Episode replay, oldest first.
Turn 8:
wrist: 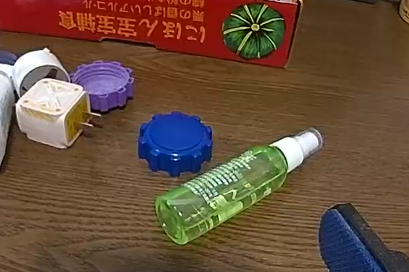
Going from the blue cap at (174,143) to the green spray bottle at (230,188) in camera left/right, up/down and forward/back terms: 2.9 centimetres right, 2.0 centimetres down and 5.0 centimetres back.
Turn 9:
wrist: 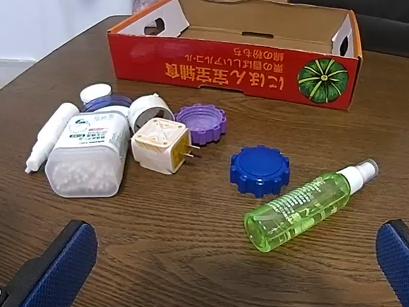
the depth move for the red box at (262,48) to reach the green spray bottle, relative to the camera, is closer
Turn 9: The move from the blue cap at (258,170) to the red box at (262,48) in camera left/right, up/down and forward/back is 1.0 centimetres right, 12.4 centimetres up and 9.2 centimetres forward.
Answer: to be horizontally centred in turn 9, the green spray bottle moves left.
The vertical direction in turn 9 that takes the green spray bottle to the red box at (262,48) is up.
